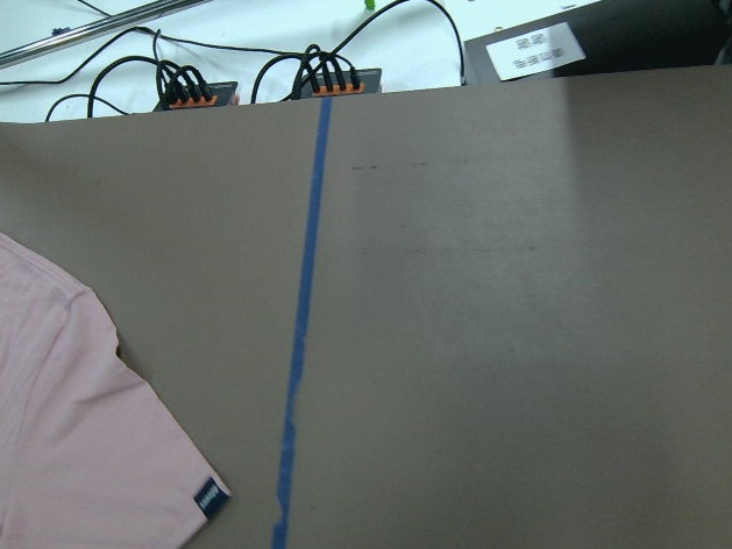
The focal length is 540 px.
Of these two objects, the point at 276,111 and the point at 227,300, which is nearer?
the point at 227,300

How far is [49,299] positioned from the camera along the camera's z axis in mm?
467

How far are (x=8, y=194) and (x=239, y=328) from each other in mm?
296

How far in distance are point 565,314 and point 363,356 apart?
5.77 inches

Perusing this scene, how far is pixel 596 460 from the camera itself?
1.113ft

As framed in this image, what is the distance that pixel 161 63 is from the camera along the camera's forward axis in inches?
23.79

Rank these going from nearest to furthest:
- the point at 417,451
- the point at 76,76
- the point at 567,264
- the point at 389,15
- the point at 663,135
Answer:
the point at 417,451 → the point at 567,264 → the point at 663,135 → the point at 389,15 → the point at 76,76

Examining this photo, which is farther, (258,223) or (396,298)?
(258,223)

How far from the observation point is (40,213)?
0.510 m

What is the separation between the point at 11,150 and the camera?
21.64 inches

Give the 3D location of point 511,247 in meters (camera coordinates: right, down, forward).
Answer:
(0.110, -0.021, 0.405)

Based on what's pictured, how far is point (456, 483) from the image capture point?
350mm

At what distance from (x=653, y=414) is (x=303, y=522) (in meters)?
0.239

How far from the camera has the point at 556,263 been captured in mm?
394

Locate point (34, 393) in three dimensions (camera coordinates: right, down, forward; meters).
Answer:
(-0.267, 0.096, 0.435)

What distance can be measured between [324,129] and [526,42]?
8.59 inches

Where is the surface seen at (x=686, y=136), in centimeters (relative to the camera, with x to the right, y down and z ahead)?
(24.7, -10.7, 41.3)

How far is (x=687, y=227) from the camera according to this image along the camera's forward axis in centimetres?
38.5

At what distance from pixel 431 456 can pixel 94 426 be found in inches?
10.14

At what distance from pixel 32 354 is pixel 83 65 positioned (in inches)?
18.56

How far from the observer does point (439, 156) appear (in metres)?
0.449

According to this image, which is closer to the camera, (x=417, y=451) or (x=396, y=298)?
(x=417, y=451)

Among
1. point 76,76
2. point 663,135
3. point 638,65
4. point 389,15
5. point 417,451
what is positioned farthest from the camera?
point 76,76
